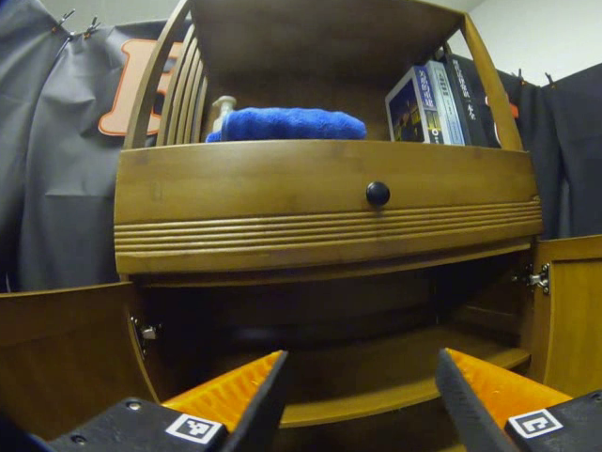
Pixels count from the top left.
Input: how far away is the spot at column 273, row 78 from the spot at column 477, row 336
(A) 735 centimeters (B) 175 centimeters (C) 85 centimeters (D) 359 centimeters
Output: (C) 85 centimeters
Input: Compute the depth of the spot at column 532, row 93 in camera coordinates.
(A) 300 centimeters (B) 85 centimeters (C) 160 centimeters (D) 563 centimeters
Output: (B) 85 centimeters
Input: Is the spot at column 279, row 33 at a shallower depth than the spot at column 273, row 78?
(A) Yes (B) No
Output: (A) Yes
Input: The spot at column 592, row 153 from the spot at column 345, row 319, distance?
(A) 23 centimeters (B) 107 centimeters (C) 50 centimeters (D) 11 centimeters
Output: (B) 107 centimeters
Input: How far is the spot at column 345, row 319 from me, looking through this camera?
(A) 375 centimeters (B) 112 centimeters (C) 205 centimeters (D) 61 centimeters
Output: (D) 61 centimeters
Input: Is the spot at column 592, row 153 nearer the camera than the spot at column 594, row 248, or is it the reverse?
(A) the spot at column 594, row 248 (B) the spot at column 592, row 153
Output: (A) the spot at column 594, row 248
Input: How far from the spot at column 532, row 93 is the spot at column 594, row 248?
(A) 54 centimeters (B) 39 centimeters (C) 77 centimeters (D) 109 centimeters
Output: (D) 109 centimeters
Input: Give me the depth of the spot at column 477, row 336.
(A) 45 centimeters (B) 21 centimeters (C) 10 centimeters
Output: (A) 45 centimeters
